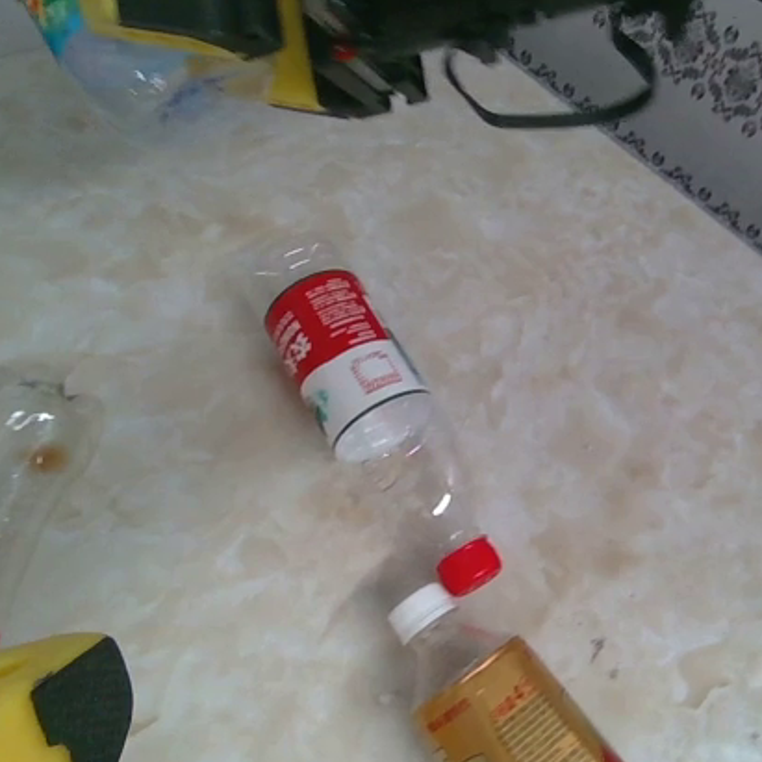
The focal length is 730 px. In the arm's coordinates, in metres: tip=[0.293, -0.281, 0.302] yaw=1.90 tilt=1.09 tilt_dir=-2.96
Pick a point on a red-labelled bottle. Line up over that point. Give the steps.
Red-labelled bottle: pixel (356, 377)
Going straight down, the gripper lands: below the picture
Error right in the picture: about -0.009 m
Error up in the picture: about 0.208 m
Picture right, in the arm's axes = (cos(yaw), sin(yaw)) = (cos(1.90), sin(1.90)) = (-0.323, 0.946)
Picture up, in the arm's axes = (-sin(yaw), cos(yaw)) = (-0.946, -0.323)
Move = error right * picture right + error up * picture up = -0.009 * (-0.323, 0.946) + 0.208 * (-0.946, -0.323) = (-0.194, -0.076) m
Goal = tip + move = (0.293, -0.281) + (-0.194, -0.076) = (0.099, -0.357) m
Distance to move = sqrt((-0.194)^2 + (-0.076)^2) = 0.208 m
Lined up to begin with (within 0.02 m)? 0.208 >= 0.02, so no
